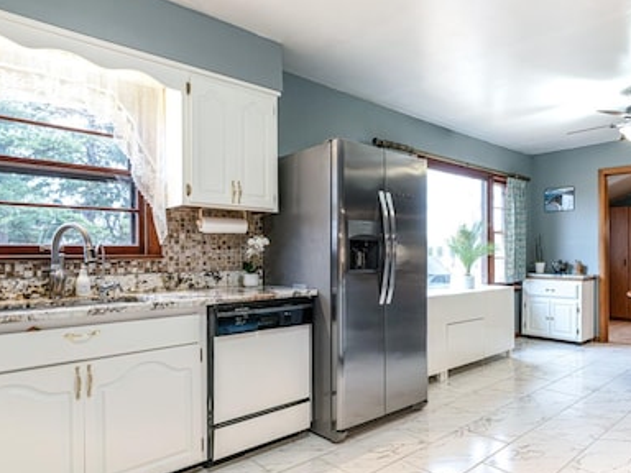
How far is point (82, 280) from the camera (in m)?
2.33
